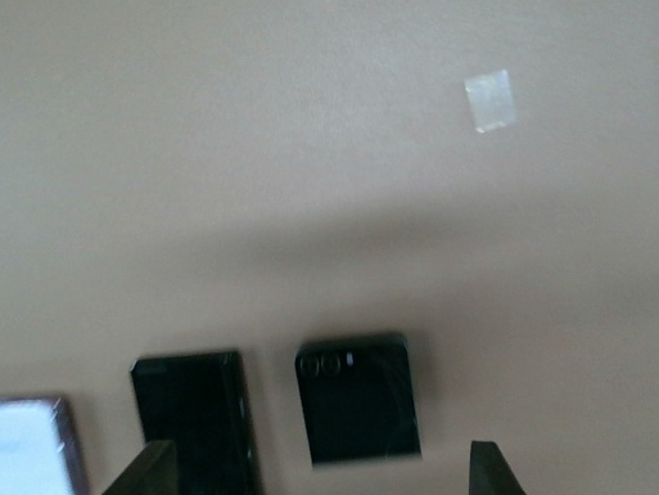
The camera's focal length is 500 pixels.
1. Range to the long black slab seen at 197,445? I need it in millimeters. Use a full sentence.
Along the camera's viewing axis, the long black slab seen at 197,445 is 329 mm out.
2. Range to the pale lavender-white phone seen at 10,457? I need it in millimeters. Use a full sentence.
Along the camera's viewing axis, the pale lavender-white phone seen at 10,457 is 332 mm out.
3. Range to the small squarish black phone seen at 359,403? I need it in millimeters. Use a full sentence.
Along the camera's viewing axis, the small squarish black phone seen at 359,403 is 312 mm out.
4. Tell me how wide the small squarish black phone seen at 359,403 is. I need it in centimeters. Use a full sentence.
Width-wise, the small squarish black phone seen at 359,403 comes in at 6.9 cm.
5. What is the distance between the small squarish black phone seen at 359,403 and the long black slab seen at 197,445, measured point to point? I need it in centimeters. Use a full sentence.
Measured point to point, the small squarish black phone seen at 359,403 and the long black slab seen at 197,445 are 11.4 cm apart.
